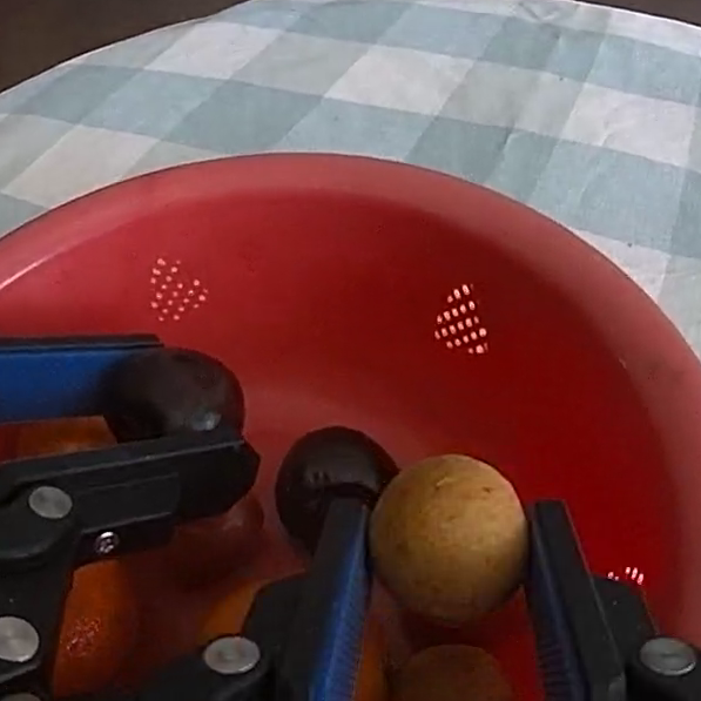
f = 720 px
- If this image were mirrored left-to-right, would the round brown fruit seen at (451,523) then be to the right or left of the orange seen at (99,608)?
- left
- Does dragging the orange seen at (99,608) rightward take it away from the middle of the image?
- no
